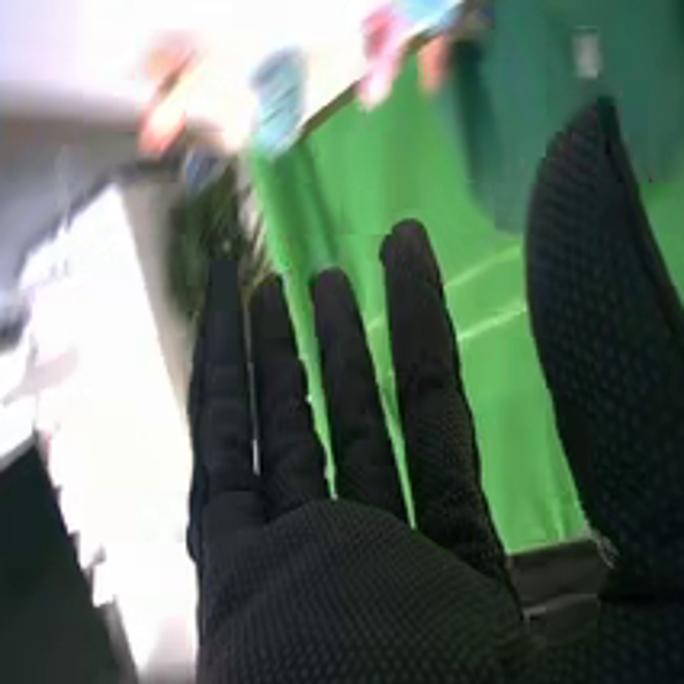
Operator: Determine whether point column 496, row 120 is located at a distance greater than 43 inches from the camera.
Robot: No
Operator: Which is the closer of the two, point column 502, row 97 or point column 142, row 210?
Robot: Point column 502, row 97
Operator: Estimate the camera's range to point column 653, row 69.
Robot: About 26 inches
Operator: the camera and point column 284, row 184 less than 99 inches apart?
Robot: Yes
